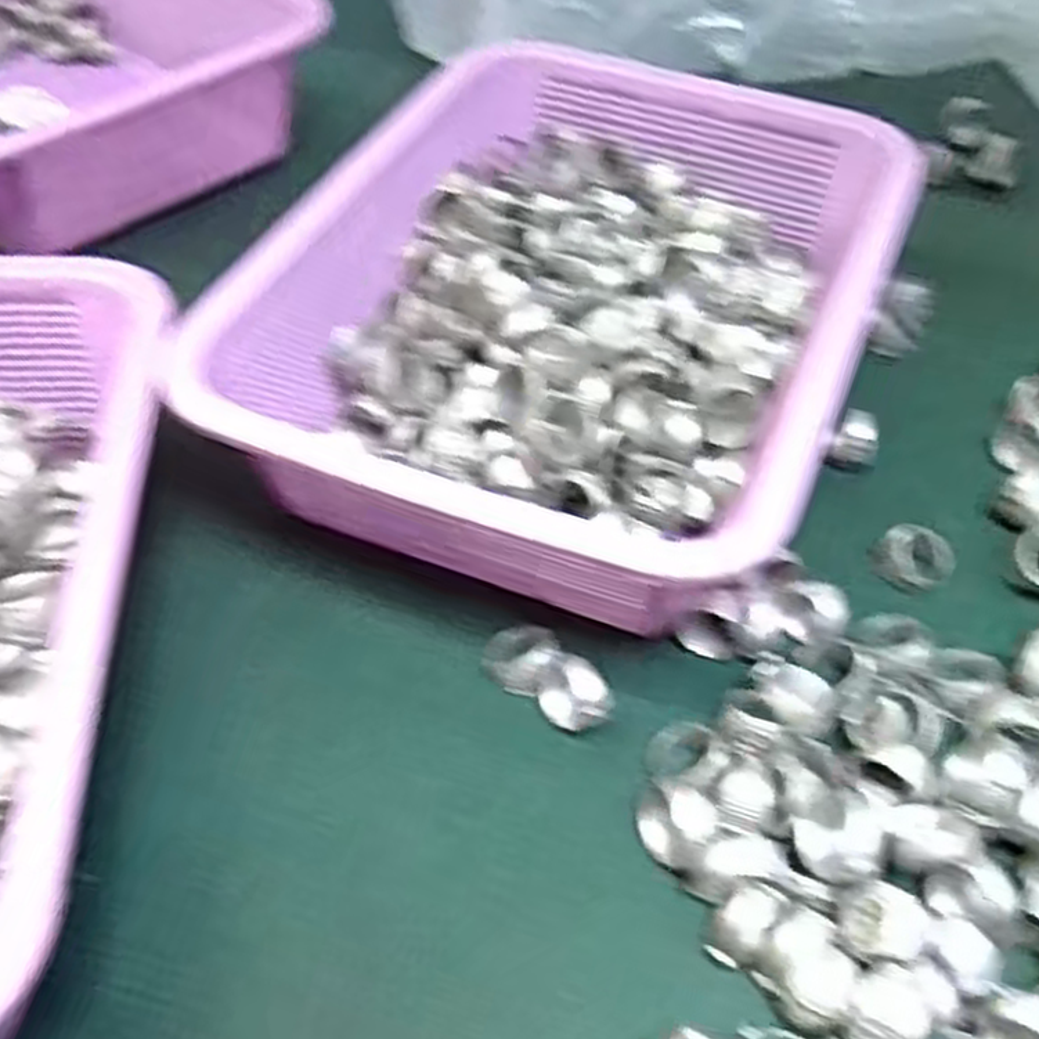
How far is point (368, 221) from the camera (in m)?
0.417
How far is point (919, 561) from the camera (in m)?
0.412
